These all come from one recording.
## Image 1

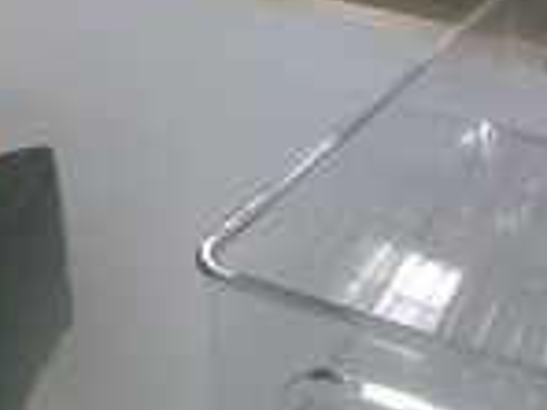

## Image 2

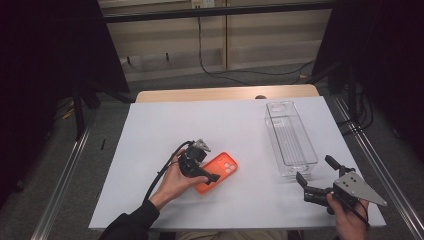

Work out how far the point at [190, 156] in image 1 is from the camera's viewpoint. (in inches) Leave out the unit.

13.6

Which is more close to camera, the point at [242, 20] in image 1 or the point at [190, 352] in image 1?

point at [190, 352] in image 1

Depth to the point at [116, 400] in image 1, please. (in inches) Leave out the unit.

8.9

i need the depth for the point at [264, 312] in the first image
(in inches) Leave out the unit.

5.8

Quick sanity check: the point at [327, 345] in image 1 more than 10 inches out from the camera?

No.

